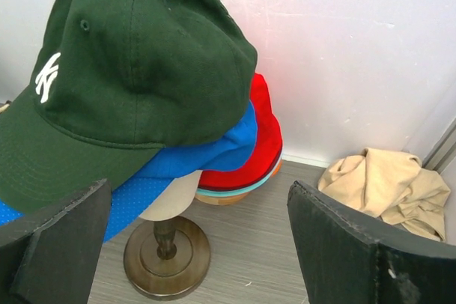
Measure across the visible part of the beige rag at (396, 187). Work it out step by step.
Real size ≈ 22.4 cm
Opposite edges: (334, 162), (443, 206)
Size in the image = √((443 − 334)² + (206 − 162)²) = 118 px
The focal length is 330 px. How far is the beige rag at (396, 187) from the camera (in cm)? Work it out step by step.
Distance from the camera = focal length × real size / size in the image = 330 × 22.4 / 118 = 62.6 cm
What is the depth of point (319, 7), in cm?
53.5
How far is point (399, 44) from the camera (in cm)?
54.5
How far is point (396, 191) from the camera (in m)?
0.608
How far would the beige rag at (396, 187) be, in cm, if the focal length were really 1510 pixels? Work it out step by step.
Distance from the camera = focal length × real size / size in the image = 1510 × 22.4 / 118 = 286.6 cm
